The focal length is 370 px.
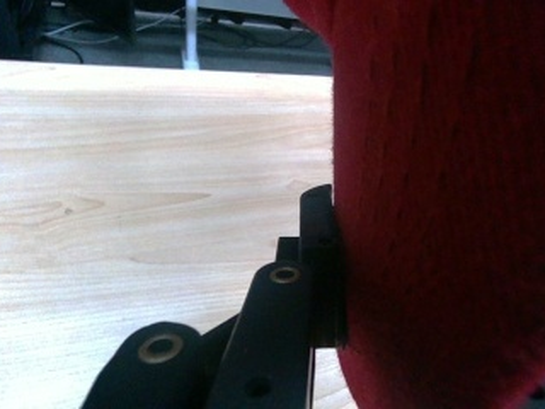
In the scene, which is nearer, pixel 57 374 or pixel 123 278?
pixel 57 374

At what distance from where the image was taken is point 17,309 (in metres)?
0.206

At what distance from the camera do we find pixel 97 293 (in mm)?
218

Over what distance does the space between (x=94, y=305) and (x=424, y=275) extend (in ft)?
0.667

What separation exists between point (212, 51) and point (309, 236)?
1.793m

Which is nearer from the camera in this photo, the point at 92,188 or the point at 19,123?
the point at 92,188

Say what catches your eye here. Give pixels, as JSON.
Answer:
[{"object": "red cap", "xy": [499, 205]}]

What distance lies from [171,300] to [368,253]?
17.5cm

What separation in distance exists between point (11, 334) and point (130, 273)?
61 millimetres

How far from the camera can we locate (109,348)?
19.9 centimetres

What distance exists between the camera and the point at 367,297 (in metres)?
0.076

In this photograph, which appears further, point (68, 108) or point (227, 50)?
point (227, 50)

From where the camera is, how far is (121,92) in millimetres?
360

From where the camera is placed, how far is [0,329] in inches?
7.79

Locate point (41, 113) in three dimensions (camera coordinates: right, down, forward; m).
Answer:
(-0.188, -0.075, 0.321)

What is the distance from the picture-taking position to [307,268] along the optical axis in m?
0.076

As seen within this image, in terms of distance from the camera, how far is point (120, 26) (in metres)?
1.466

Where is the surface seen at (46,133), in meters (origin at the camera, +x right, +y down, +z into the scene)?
(-0.174, -0.055, 0.304)
